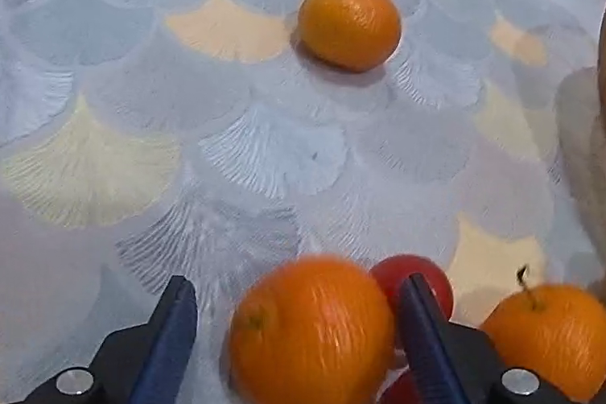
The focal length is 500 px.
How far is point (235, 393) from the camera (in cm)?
12.1
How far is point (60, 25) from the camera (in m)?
0.176
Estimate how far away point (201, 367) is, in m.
0.123
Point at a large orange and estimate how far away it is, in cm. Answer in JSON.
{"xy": [313, 333], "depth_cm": 10.1}
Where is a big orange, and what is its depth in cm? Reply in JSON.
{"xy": [550, 330], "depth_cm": 12.1}
